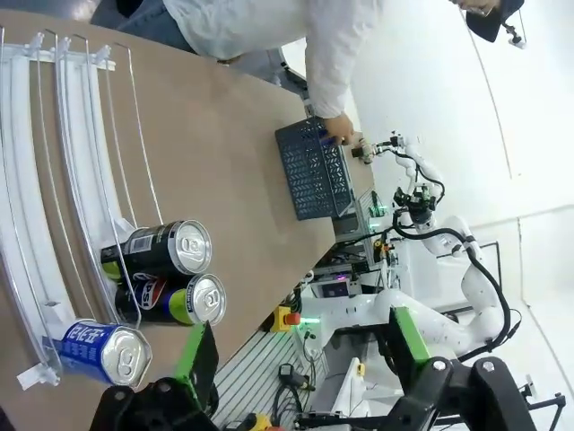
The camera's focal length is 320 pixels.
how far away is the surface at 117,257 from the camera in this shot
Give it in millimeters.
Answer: Approx. 332mm
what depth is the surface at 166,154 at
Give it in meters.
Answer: Approx. 0.498m
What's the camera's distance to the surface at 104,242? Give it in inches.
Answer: Approx. 14.3in
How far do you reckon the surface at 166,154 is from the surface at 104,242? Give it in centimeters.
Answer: Approx. 19.8cm
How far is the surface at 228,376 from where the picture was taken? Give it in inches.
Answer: Approx. 29.4in
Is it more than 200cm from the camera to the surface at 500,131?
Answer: Yes
